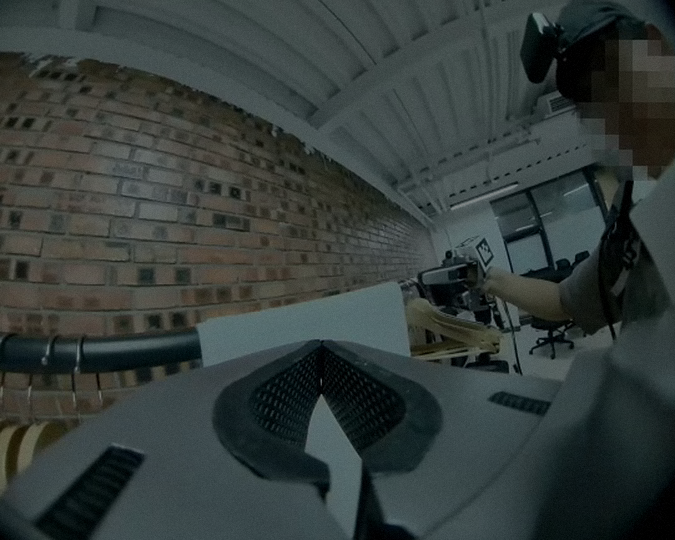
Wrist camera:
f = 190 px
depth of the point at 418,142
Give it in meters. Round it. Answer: 1.8 metres
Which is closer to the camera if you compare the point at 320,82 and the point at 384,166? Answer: the point at 320,82
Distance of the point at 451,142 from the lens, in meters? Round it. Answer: 1.8 metres
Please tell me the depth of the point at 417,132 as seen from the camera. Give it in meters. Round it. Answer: 1.6 metres
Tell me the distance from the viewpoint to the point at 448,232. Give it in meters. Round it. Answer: 3.6 metres
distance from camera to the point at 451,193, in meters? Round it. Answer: 3.3 metres
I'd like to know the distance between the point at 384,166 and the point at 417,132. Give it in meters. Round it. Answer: 0.6 metres
